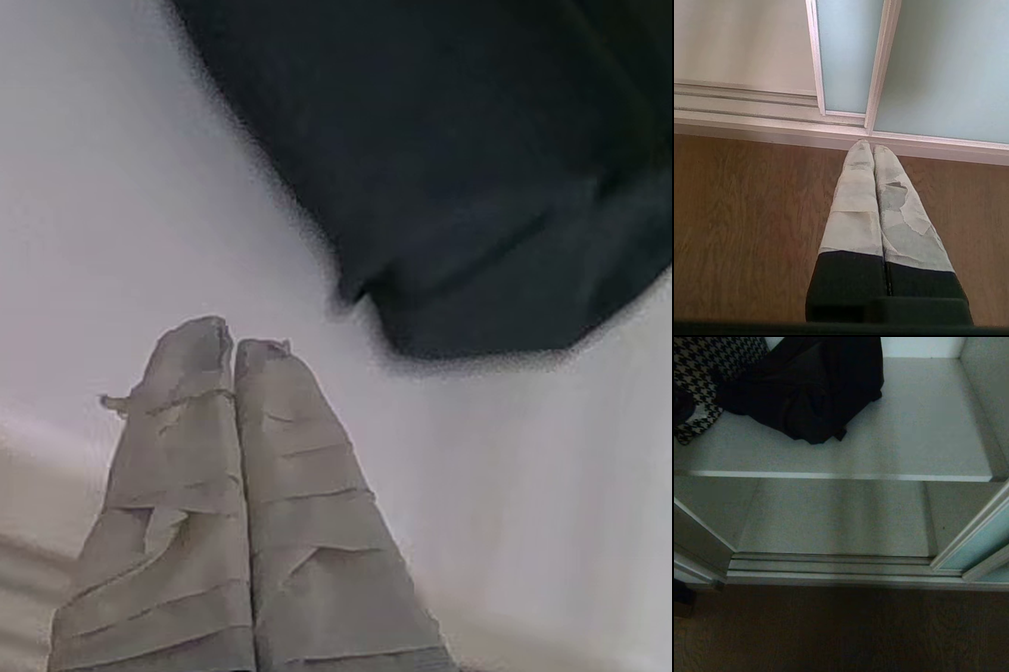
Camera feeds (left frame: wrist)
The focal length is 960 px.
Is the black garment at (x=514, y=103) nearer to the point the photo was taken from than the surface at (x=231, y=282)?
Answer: Yes.
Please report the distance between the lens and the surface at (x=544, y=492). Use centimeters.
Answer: About 40.7 cm.
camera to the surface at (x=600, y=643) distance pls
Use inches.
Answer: About 16.5 in.
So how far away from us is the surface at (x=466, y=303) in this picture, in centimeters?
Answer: About 28.4 cm.
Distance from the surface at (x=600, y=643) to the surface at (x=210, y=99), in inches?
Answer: About 10.8 in.
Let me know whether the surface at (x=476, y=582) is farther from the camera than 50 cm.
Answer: No.
